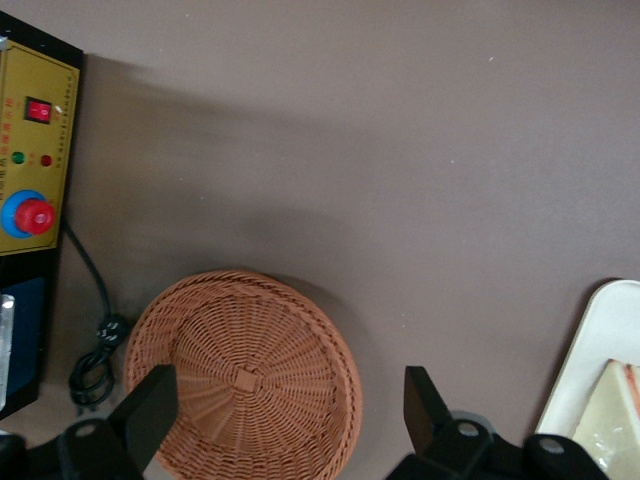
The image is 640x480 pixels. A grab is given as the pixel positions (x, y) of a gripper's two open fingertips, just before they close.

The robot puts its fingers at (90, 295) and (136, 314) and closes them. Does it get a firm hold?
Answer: No

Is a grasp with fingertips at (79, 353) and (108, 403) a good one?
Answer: Yes

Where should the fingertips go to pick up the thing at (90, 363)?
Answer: [[75, 355], [119, 376]]

